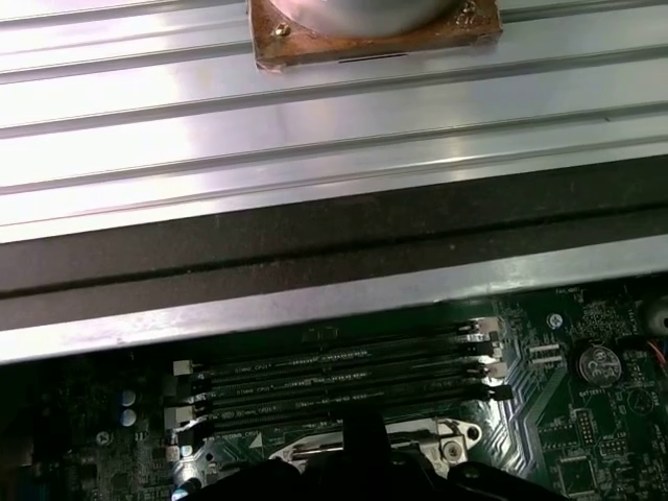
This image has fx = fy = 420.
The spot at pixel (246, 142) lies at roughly 25.7 cm from the camera.
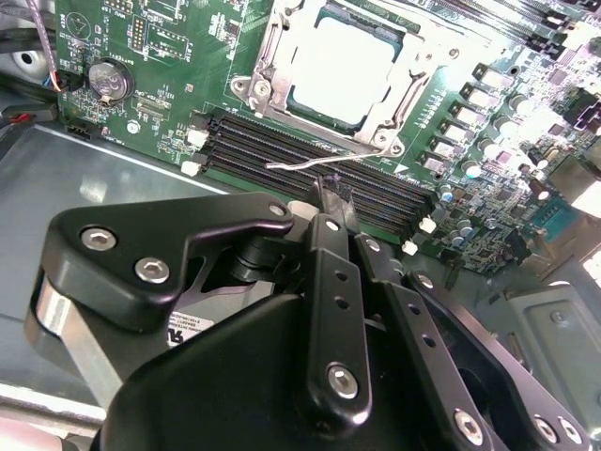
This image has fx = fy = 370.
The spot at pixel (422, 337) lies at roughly 8.6 cm from the camera.
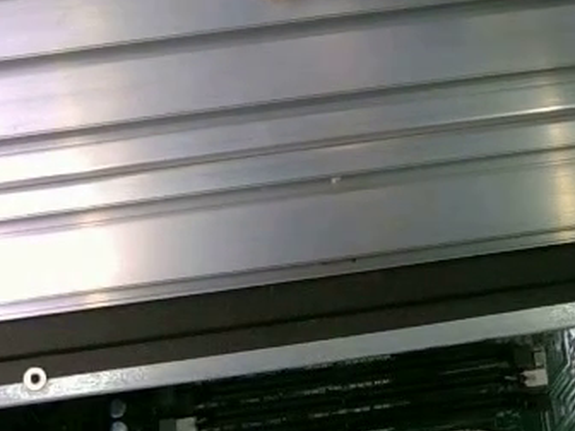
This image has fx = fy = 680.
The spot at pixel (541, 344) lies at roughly 28.2 cm from the camera.
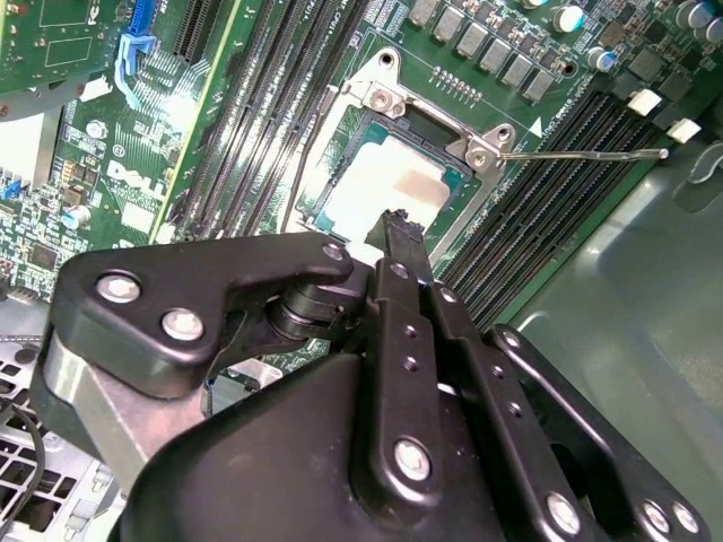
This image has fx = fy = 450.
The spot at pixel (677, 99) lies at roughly 16.7 cm from the camera.
